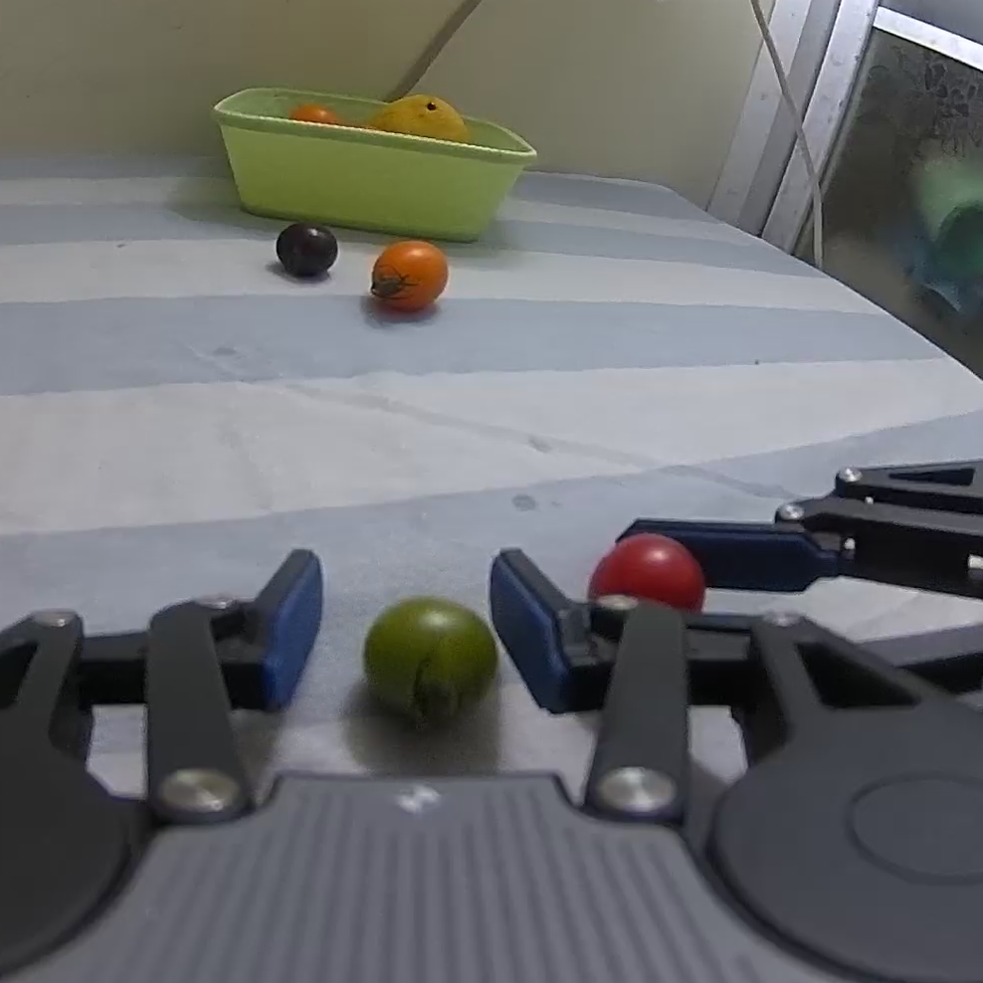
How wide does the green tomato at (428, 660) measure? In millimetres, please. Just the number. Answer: 26
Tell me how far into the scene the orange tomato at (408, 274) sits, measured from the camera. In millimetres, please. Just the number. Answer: 293
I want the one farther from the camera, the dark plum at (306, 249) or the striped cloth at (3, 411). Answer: dark plum
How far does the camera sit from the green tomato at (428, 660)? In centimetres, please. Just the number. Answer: 13.3
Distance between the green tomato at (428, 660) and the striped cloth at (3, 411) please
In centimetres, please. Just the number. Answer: 14.8
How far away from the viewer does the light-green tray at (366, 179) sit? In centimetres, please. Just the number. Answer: 36.2
